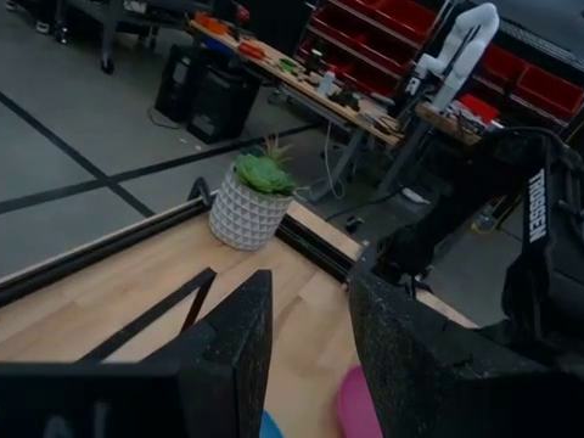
Checking the spot at pixel column 225, row 90 against the spot at pixel column 71, row 167, the farther from the camera turns out to be the spot at pixel column 225, row 90.
Out of the spot at pixel column 99, row 228 and the spot at pixel column 411, row 183, the one further from the camera is the spot at pixel column 411, row 183.
Of the spot at pixel column 198, row 186 and the spot at pixel column 305, row 180, the shallower in depth is the spot at pixel column 198, row 186.
The spot at pixel column 332, row 179 lies at roughly 3.22 m from the camera.
The vector from the spot at pixel column 305, row 180 to the spot at pixel column 99, row 228 has a length of 1.76 m.
